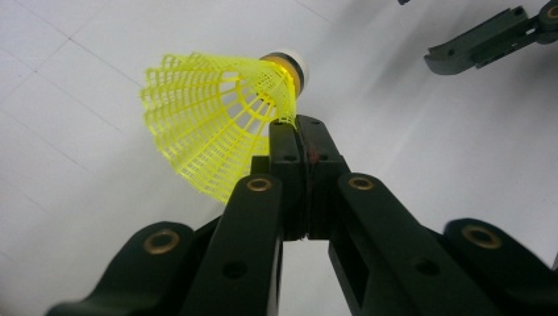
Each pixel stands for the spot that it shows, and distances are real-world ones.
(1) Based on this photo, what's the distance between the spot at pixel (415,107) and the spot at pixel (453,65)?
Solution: About 6.4 centimetres.
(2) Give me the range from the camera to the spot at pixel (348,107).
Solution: About 19.6 centimetres.
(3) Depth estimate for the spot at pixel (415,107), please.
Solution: About 20.2 centimetres.
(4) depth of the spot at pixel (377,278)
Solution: About 5.7 centimetres.
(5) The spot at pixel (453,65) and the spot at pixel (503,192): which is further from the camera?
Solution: The spot at pixel (503,192).
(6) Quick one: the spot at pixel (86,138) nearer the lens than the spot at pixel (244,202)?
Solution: No.
